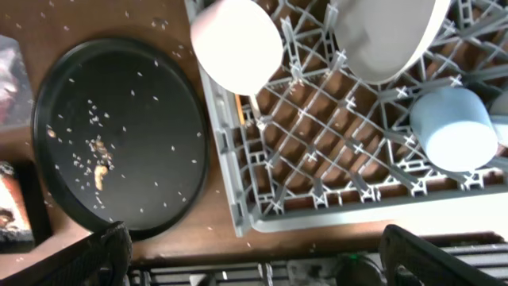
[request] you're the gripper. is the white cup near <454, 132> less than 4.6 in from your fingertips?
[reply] No.
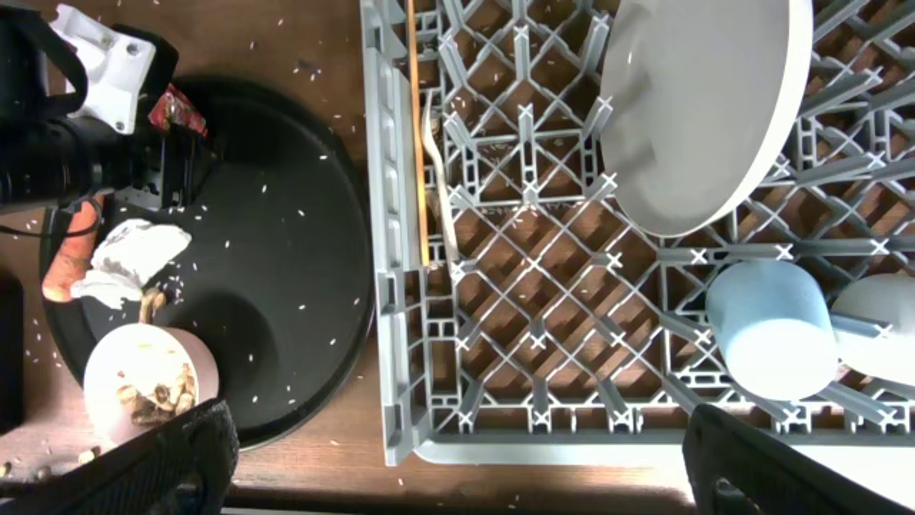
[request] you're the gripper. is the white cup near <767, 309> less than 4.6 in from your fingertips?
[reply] No.
